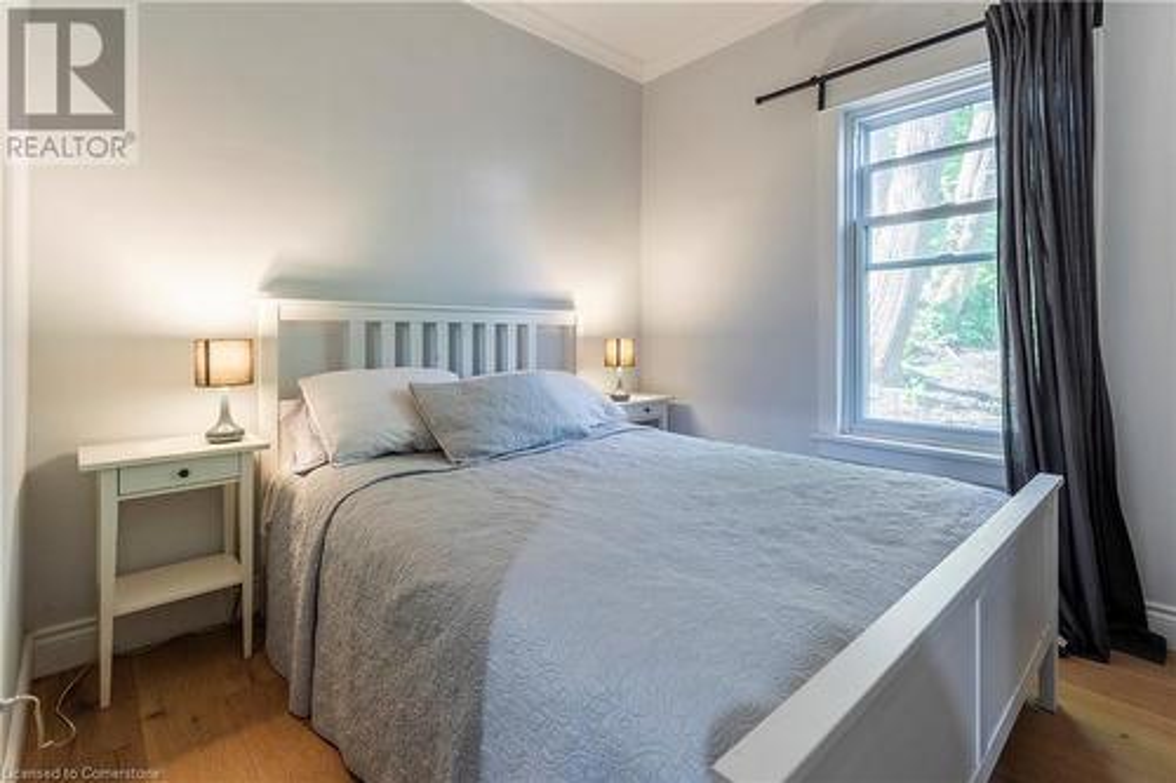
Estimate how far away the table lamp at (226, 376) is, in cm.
199.2
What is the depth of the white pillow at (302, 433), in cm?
210.0
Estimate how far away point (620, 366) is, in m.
3.375
